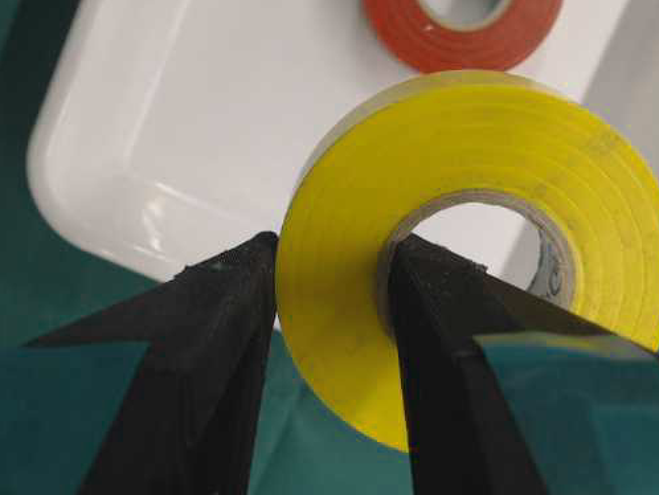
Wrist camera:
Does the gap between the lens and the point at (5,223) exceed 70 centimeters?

no

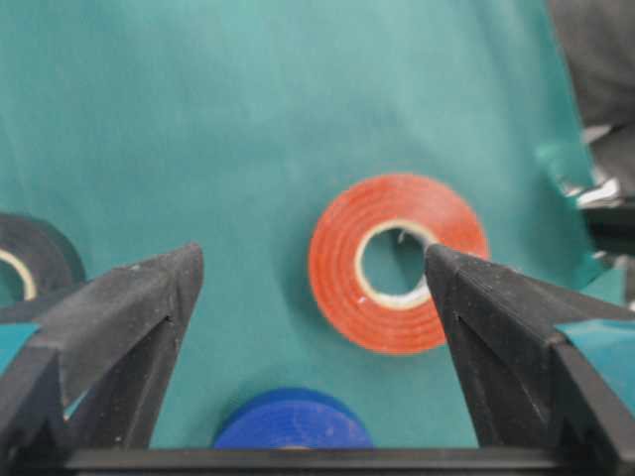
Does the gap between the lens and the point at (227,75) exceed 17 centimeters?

yes

